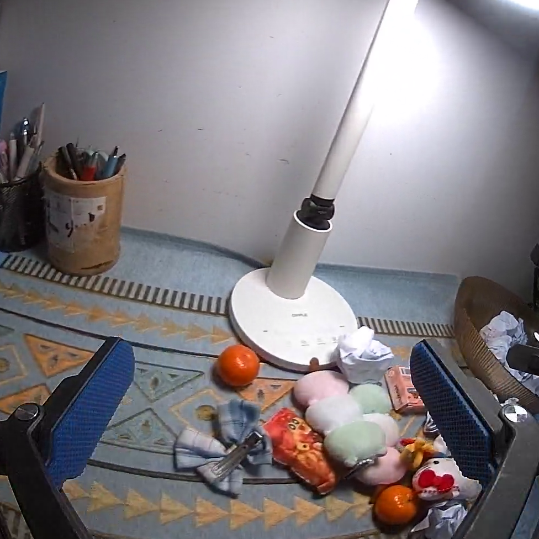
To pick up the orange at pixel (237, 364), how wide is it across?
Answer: 0.039 m
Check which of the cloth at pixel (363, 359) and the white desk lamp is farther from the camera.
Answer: the white desk lamp
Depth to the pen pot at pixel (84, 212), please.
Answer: 0.311 m
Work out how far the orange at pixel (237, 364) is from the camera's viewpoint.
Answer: 0.293 m
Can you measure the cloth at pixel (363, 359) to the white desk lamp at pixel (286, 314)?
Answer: 0.115 m
